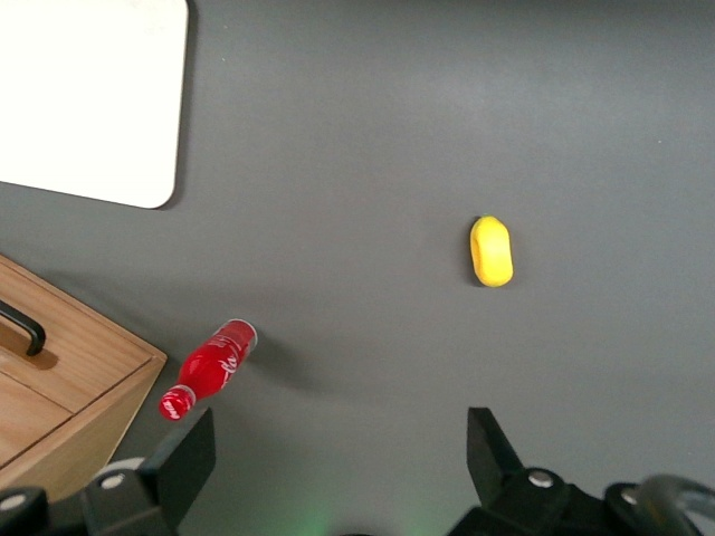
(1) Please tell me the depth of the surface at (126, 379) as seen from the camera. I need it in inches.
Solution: 20.1 inches.
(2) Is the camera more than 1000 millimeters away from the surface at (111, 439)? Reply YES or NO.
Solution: NO.
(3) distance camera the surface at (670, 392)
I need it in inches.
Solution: 22.5 inches.
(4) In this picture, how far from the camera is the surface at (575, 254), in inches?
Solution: 21.0 inches.
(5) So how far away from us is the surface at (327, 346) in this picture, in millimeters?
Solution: 580 millimeters.
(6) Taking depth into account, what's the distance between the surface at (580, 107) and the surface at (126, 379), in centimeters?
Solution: 62.4 centimeters.
